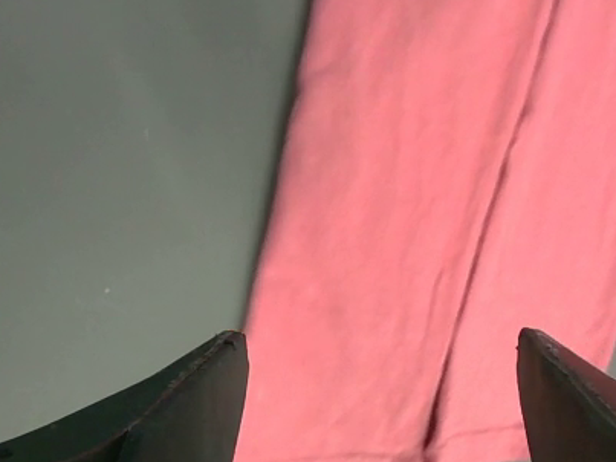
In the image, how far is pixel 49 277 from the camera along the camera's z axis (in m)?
0.230

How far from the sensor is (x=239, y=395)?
0.470 feet

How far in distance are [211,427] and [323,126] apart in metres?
0.151

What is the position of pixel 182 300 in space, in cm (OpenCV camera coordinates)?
(-5.1, 2.9, 25.2)

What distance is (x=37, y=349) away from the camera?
0.235 m

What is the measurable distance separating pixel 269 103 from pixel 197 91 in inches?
1.11

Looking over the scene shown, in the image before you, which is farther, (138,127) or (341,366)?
(341,366)

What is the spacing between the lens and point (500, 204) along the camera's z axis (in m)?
0.297

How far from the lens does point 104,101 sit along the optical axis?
21.9 centimetres

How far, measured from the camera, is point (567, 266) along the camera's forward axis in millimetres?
332

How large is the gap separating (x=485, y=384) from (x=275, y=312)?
14.3cm

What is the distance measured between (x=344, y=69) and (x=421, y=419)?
19.0cm

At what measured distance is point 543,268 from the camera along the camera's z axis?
0.324m

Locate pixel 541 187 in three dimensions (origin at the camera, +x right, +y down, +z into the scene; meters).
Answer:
(0.124, -0.023, 0.307)

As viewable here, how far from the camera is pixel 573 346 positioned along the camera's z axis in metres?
0.354

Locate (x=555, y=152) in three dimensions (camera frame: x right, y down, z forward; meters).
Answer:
(0.130, -0.042, 0.303)

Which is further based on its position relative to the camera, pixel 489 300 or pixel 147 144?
pixel 489 300

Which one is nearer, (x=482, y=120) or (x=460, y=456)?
(x=482, y=120)

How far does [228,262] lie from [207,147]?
0.160ft

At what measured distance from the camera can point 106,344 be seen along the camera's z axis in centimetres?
24.5

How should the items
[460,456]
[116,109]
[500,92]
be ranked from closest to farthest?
[116,109] < [500,92] < [460,456]

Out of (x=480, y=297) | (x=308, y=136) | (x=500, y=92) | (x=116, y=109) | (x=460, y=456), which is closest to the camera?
(x=116, y=109)
